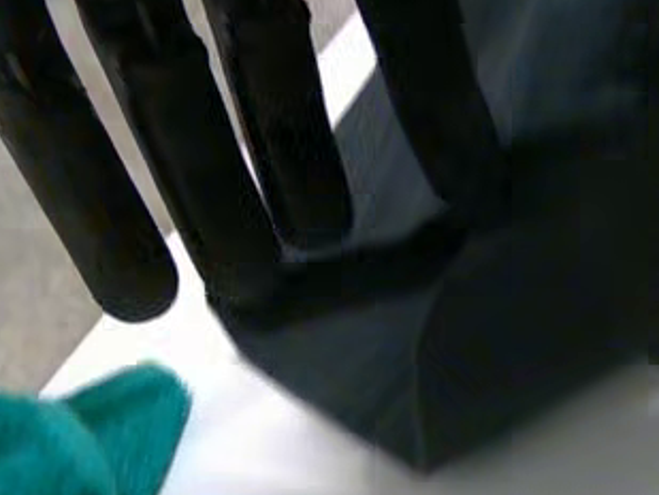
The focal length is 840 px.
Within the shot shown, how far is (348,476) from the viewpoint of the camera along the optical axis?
0.625ft

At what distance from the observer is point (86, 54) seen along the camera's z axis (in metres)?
0.550

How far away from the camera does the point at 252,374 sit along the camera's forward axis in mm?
273

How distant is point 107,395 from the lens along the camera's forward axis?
0.280 metres

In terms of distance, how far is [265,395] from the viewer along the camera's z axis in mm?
254

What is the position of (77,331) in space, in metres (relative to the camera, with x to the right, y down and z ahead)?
(-0.155, 0.053, 0.524)

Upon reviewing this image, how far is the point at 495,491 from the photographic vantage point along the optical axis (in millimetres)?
154

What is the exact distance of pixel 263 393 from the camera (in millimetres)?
257

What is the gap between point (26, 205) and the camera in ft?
1.705

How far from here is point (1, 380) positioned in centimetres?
49.6
